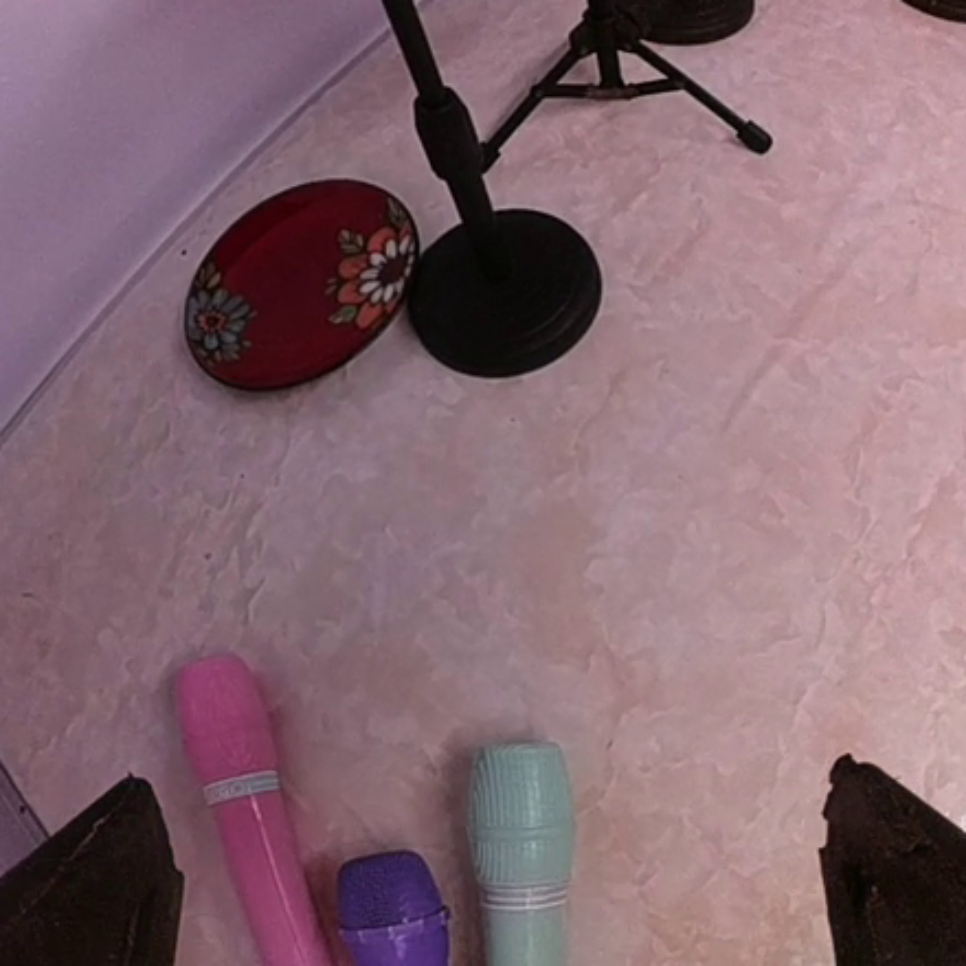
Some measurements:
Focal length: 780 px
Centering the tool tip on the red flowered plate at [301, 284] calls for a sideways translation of 116 mm to the left.
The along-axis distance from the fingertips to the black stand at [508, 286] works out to 353 mm.
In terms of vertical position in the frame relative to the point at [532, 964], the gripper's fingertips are further up.
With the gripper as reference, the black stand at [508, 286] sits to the right.
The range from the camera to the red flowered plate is 472 mm.
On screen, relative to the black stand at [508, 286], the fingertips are lower.
